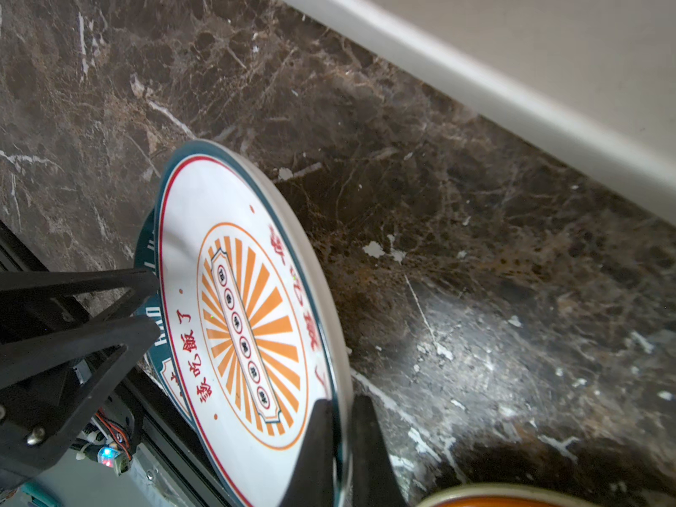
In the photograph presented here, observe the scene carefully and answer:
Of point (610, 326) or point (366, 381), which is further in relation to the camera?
point (366, 381)

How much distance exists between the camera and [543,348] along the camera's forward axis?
0.378 ft

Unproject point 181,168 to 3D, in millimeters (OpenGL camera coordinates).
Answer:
(-78, 40, -143)

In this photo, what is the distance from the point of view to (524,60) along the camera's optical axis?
9.7 cm

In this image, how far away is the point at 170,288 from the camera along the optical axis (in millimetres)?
197

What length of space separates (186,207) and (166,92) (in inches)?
3.44

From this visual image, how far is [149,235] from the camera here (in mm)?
202

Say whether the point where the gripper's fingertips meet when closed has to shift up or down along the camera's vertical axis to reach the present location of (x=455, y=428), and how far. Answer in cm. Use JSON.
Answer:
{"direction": "down", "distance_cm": 3.2}

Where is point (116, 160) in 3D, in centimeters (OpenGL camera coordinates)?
(-17.8, 7.0, -23.3)

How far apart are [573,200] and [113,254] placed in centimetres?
33.5

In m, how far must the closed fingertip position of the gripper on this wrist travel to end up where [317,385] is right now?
0.02

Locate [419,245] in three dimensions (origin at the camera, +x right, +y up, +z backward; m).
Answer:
(0.038, 0.003, -0.131)

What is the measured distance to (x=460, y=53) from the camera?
4.14 inches

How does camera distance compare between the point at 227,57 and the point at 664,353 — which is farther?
the point at 227,57

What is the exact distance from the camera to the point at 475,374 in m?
0.13

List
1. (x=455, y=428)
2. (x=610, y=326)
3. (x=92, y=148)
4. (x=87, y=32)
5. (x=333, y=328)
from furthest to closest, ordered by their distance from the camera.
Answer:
(x=92, y=148) → (x=87, y=32) → (x=455, y=428) → (x=610, y=326) → (x=333, y=328)

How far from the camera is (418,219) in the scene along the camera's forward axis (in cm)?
12.9

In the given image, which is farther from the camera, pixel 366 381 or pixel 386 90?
pixel 366 381

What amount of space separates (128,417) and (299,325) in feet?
0.96

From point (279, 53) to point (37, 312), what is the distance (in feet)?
0.64

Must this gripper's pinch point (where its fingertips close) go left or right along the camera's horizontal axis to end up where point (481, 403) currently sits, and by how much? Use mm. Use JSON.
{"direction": "right", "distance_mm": 66}

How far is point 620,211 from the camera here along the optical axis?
96mm

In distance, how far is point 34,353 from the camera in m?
0.13

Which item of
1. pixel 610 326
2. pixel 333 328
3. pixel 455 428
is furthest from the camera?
pixel 455 428

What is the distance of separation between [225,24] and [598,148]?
0.18 m

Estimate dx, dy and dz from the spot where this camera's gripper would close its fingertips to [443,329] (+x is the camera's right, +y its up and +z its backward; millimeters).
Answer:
(49, 16, -39)

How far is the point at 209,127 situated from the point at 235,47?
4.6cm
